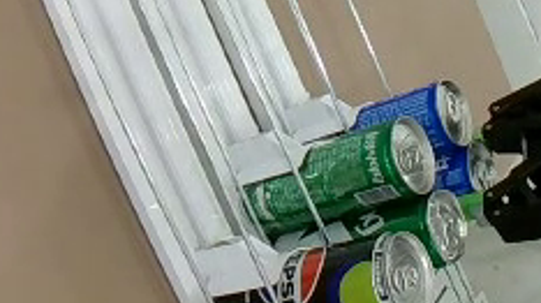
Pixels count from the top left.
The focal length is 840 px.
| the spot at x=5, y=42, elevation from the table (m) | 0.000 |
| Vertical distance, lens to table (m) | 0.391 |
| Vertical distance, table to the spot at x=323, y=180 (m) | 0.083 |
